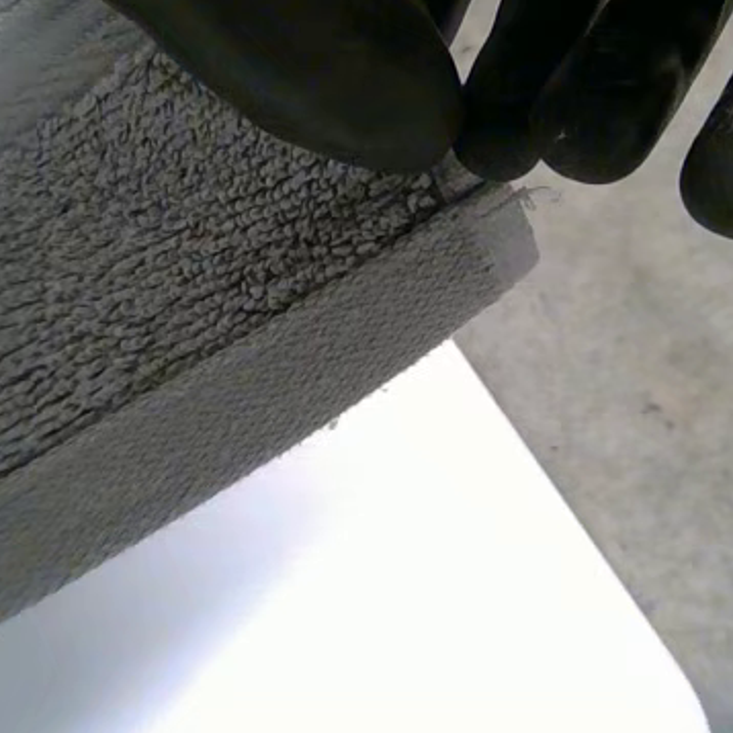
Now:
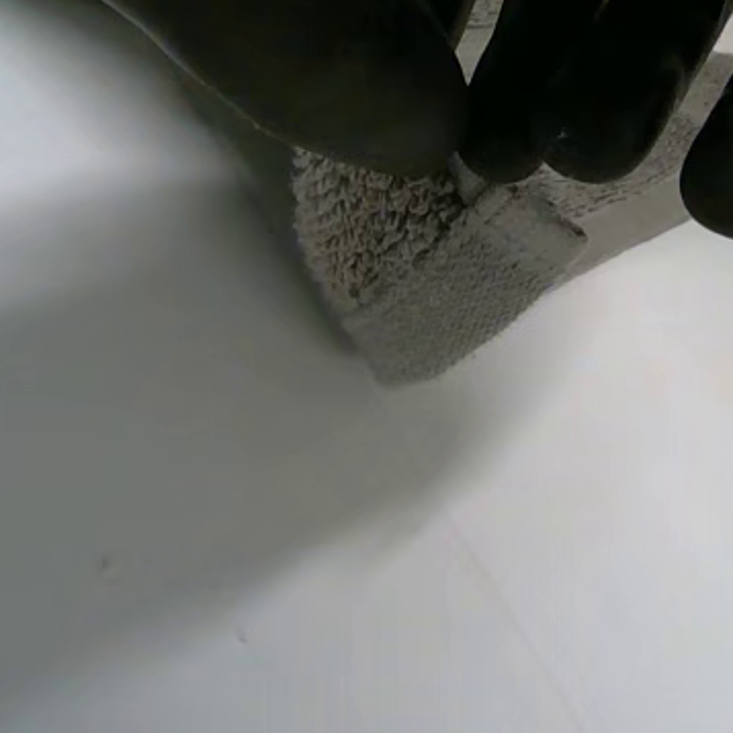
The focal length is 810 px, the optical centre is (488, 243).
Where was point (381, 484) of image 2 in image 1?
out of view
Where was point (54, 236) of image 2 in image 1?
out of view
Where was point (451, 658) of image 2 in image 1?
out of view
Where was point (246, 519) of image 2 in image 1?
out of view
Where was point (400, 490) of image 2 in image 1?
out of view
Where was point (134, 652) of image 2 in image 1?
out of view
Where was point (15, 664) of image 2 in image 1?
out of view
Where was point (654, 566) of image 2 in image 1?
out of view
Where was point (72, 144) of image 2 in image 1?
out of view
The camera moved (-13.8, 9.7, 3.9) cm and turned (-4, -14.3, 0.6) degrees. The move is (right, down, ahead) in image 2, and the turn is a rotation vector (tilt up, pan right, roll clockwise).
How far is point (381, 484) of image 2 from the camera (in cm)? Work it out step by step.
Match in image 1: out of view, so can't triangulate
Depth by eye ≈ 17.1 cm
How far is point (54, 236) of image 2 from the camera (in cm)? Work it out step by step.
Match in image 1: out of view, so can't triangulate
Depth by eye ≈ 15.3 cm
